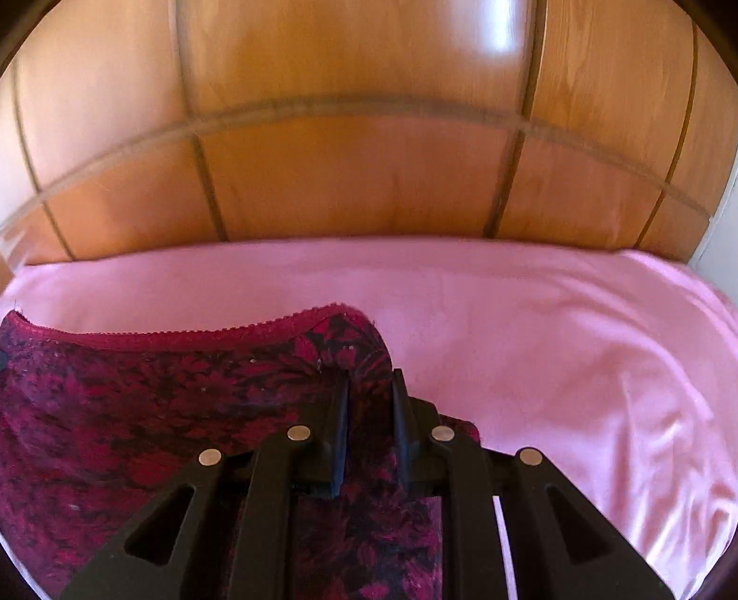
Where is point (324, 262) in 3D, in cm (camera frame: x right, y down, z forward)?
(-4.5, -3.8, 29.1)

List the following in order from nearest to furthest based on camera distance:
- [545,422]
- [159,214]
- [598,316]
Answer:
[545,422], [598,316], [159,214]

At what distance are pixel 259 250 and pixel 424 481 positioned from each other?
29.1cm

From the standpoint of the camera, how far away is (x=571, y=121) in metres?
0.268

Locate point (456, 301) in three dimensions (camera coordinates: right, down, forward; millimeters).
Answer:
(81, 1, 259)

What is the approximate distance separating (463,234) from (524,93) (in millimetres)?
228

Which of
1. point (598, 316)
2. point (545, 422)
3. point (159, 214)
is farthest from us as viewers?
point (159, 214)

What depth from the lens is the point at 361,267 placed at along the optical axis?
0.287 metres

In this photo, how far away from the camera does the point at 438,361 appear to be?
21.5 cm

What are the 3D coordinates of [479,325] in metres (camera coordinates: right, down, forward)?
(0.097, 0.022, 0.241)

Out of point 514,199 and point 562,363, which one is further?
point 514,199

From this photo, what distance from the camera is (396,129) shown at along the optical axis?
0.298 metres

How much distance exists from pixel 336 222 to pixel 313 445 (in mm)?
345

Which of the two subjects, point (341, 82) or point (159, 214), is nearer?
point (341, 82)

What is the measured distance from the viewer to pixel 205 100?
24.6 cm

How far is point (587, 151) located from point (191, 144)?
549 mm

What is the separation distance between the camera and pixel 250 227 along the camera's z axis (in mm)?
378

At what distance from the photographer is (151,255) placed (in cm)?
29.7

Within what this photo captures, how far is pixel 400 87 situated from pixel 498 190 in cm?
19.2

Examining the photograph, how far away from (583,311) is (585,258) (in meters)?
0.130

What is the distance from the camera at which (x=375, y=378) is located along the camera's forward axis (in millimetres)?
121

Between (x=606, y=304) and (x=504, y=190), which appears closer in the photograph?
(x=606, y=304)

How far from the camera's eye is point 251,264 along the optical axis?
0.285 metres
